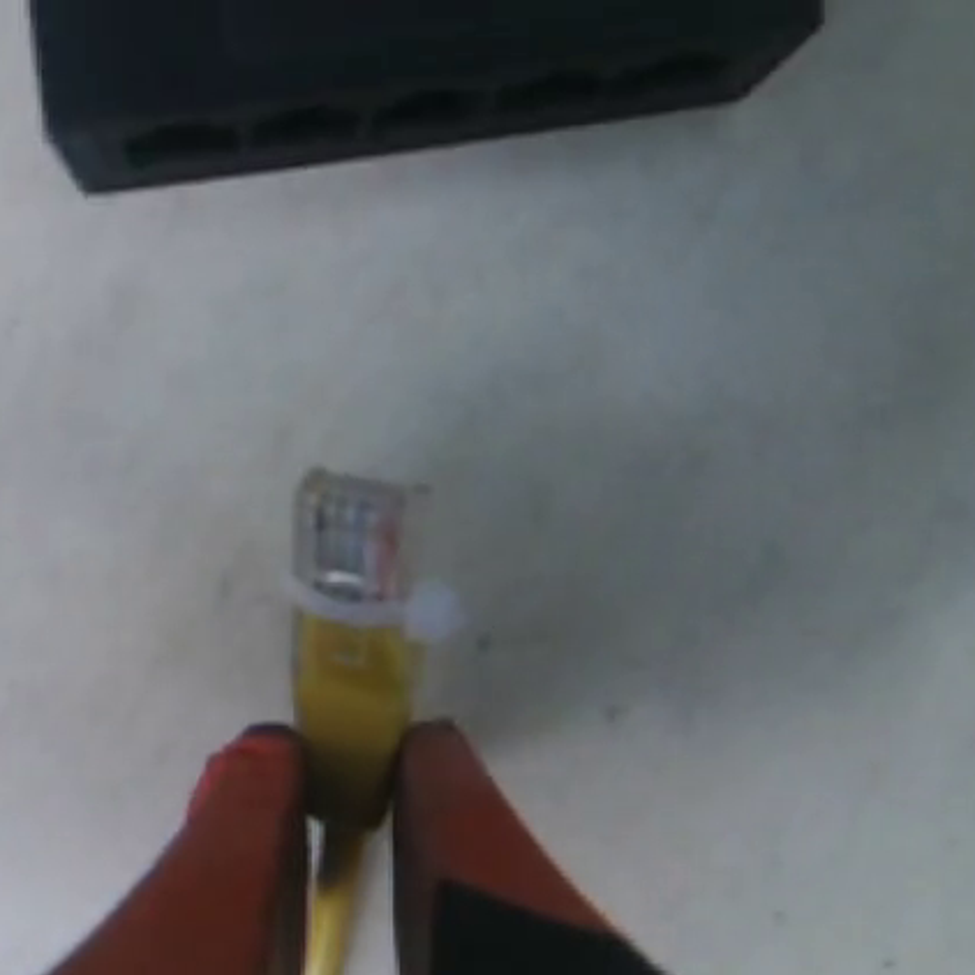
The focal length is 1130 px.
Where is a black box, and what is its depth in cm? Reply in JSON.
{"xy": [162, 91], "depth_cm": 11.9}
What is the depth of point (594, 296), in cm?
14.5
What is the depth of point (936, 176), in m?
0.148
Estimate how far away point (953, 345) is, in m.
0.147
